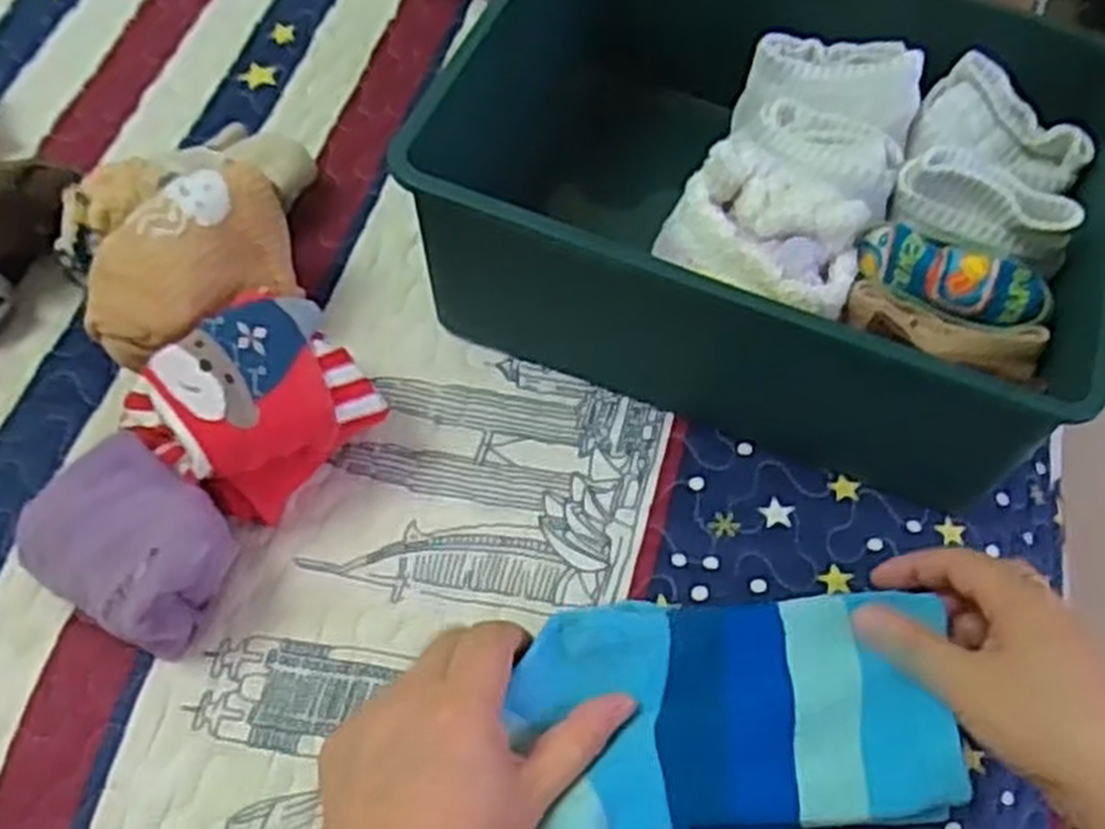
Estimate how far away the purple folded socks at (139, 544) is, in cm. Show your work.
Edge pixels: (35, 495), (203, 624)
True span ~ 8.6 cm
Span in the image = sqrt((203 - 35)**2 + (624 - 495)**2) = 212 px
Focal length ~ 990 px
Distance = focal length * true span / span in the image = 990 * 8.6 / 212 = 40.2 cm
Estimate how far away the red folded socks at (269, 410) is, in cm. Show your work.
Edge pixels: (158, 457), (315, 304)
True span ~ 9.5 cm
Span in the image = sqrt((315 - 158)**2 + (457 - 304)**2) = 219 px
Distance = focal length * true span / span in the image = 990 * 9.5 / 219 = 42.9 cm
